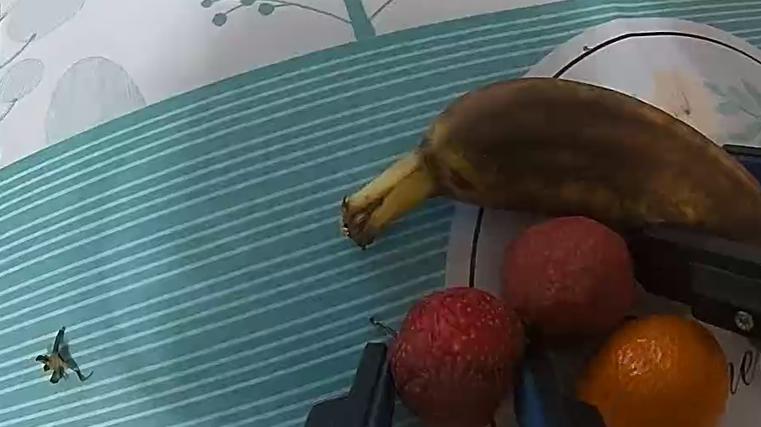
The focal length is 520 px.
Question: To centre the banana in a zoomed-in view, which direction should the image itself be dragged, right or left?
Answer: Left.

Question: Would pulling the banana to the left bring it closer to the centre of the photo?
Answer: Yes.

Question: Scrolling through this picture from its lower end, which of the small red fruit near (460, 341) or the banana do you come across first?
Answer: The small red fruit.

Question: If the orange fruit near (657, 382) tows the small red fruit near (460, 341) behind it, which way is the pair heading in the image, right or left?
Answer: Right.

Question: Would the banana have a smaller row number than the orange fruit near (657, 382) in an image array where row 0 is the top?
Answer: Yes.

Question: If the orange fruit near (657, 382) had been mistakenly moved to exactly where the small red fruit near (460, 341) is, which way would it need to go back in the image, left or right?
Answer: Right.

